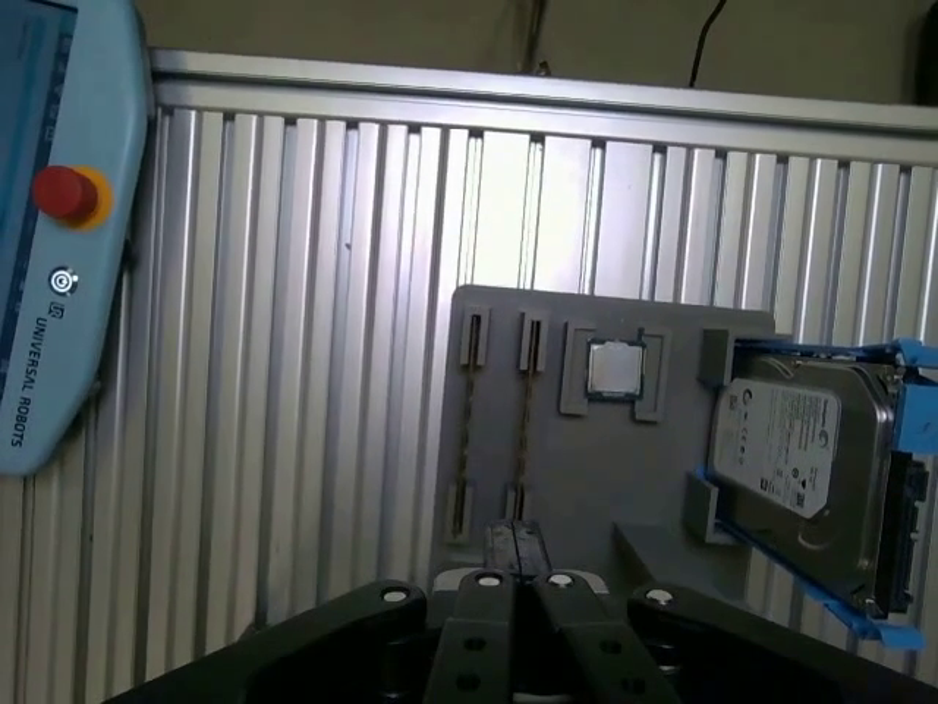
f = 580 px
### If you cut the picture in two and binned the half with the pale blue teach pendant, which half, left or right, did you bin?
left

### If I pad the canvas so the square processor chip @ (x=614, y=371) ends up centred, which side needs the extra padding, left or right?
right

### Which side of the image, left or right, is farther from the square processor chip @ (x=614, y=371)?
left

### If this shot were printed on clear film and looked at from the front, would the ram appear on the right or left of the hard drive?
left

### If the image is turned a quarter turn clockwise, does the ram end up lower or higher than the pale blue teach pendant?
lower

